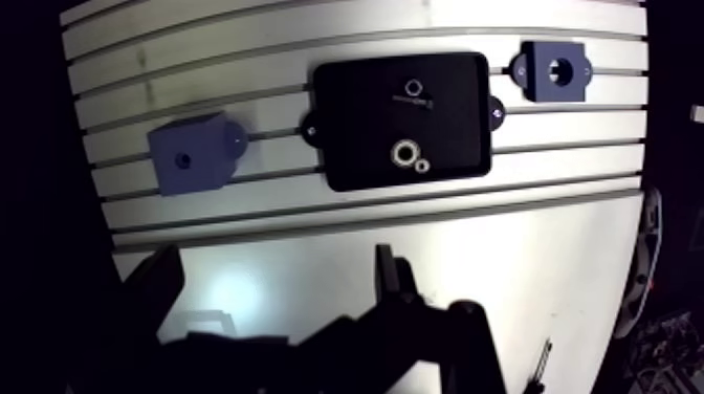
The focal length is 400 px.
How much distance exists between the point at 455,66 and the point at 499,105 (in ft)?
0.23

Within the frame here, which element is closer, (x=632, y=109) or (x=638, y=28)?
(x=638, y=28)

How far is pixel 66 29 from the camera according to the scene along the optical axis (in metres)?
0.41

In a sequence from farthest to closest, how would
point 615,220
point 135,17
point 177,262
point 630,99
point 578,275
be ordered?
1. point 578,275
2. point 615,220
3. point 630,99
4. point 135,17
5. point 177,262

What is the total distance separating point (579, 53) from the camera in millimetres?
402

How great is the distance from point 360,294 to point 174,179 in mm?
284

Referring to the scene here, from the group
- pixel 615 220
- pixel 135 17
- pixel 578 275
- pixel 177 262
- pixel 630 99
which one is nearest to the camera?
pixel 177 262

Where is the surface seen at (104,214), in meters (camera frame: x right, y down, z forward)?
(-0.351, 0.009, 0.503)

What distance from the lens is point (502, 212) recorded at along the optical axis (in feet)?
1.64

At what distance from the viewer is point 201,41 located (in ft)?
1.38

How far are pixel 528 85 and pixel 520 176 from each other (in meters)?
0.12

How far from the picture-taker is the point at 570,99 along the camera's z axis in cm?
42.3

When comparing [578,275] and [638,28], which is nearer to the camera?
[638,28]

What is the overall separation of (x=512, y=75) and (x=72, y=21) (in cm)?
57.1

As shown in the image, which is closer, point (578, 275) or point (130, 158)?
point (130, 158)

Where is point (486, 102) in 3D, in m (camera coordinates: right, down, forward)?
(0.161, -0.123, 0.437)

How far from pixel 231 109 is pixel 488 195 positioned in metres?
0.34

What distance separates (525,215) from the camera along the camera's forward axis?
49.8 cm

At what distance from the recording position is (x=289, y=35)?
421mm

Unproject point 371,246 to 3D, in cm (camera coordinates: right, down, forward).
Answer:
(3.0, 4.9, 50.8)

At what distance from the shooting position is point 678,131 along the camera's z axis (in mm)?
1400

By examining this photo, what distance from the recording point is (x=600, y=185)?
1.619 feet

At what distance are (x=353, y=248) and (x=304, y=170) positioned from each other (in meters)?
0.12
